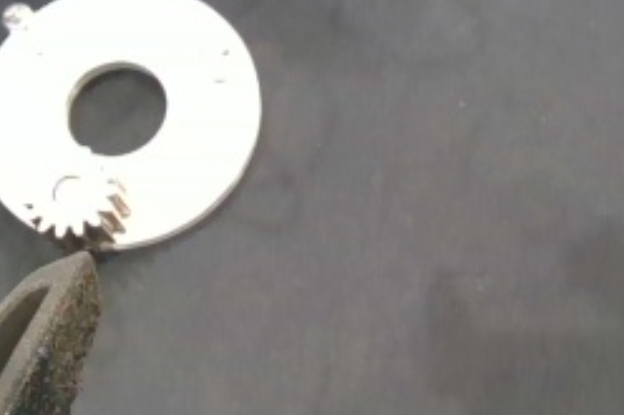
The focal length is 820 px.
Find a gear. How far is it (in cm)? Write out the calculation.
Pixel: (84, 212)
Edges: (53, 236), (117, 179)
Size in the image = sqrt((117 - 53)**2 + (236 - 179)**2) = 86 px
Real size ~ 3.9 cm
Depth = focal length * real size / size in the image = 820 * 3.9 / 86 = 37.2 cm
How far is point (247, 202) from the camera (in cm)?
38.6
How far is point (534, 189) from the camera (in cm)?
38.3
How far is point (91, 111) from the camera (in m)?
0.399
